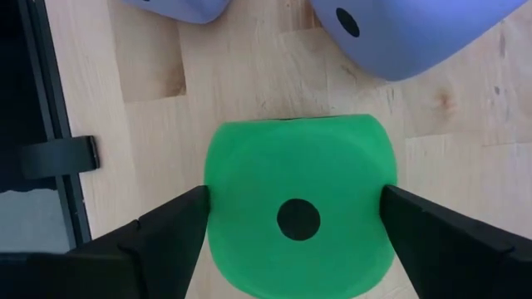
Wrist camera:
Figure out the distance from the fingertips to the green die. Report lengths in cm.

Roughly 0.5 cm.

